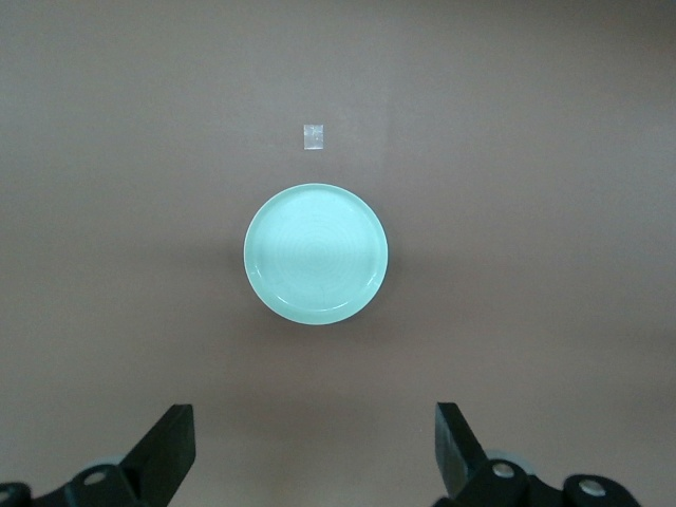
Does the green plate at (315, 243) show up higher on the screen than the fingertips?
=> Yes.
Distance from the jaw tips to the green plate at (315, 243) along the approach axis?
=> The green plate at (315, 243) is 37.7 centimeters ahead.
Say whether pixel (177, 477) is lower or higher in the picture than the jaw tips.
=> Pixel (177, 477) is lower in the picture.
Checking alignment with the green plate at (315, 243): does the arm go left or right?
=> The answer is left.
